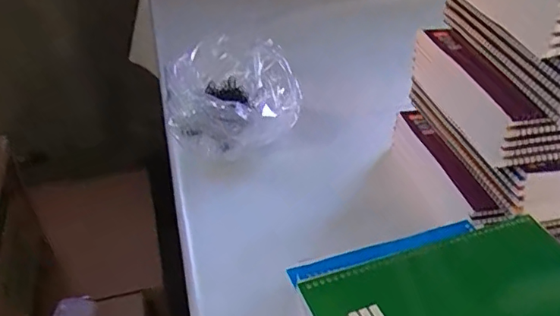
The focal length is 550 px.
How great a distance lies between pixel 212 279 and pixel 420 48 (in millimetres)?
357

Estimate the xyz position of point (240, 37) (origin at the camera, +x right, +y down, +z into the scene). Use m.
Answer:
(-0.058, -0.179, 0.811)

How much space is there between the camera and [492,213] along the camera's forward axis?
1.865 ft

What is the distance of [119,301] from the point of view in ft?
3.240

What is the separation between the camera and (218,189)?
2.337 ft

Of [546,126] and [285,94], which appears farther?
[285,94]

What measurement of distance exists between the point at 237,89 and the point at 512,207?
0.414 meters

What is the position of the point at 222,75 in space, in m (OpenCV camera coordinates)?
(-0.086, -0.124, 0.823)

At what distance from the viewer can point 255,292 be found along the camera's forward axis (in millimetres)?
536

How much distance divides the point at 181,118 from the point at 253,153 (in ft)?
0.338

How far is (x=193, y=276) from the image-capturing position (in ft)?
1.836

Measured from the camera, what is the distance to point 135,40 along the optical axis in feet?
4.299

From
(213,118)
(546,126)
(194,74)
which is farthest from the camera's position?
(194,74)

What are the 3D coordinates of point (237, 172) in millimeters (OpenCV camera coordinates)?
(-57, 20, 721)

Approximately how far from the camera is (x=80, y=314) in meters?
0.929

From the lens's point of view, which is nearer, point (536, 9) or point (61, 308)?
point (536, 9)

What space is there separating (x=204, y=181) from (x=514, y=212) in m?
0.366

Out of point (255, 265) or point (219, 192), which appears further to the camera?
point (219, 192)

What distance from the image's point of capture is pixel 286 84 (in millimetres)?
720

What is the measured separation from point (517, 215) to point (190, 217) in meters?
0.381

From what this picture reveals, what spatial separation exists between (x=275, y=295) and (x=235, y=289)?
4.6cm

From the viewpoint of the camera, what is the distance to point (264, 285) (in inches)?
21.13

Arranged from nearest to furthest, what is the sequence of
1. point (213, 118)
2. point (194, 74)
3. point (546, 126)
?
point (546, 126) → point (213, 118) → point (194, 74)
